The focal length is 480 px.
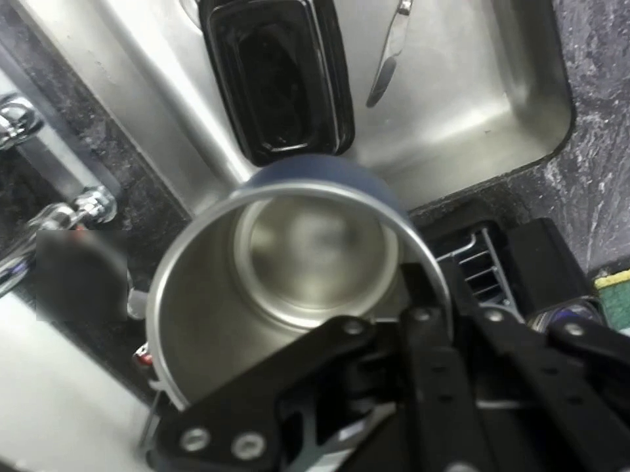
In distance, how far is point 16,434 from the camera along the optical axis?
0.48 metres

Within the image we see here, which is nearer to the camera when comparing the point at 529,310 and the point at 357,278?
the point at 357,278

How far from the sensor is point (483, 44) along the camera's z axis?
521mm

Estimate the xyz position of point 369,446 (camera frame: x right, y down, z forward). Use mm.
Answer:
(10, 38, 85)

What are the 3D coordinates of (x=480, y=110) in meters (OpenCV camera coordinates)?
(0.196, -0.148, 0.558)

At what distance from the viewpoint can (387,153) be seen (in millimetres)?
599

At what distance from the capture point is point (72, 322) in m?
0.53

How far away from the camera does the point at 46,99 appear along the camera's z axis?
1.530 feet

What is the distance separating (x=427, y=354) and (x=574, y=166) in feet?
1.39

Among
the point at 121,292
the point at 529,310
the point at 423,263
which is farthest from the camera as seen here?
the point at 121,292

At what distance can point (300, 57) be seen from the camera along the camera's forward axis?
1.694 ft

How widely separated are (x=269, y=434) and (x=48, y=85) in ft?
1.56

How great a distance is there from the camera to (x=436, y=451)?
2.82 inches

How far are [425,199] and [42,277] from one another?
40.6 cm

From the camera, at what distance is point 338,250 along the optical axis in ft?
0.74

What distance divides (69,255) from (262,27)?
30.9 centimetres

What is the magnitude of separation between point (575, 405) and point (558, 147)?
42.5cm

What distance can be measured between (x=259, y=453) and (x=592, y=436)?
0.06 metres

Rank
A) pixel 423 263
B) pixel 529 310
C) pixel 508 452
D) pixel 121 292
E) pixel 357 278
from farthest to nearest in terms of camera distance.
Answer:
pixel 121 292 > pixel 529 310 > pixel 357 278 > pixel 423 263 > pixel 508 452

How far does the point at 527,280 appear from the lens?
1.284 feet

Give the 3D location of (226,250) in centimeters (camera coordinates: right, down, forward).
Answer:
(-3.7, 0.6, 20.5)

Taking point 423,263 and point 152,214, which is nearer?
point 423,263

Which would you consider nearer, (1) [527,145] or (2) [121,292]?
(1) [527,145]
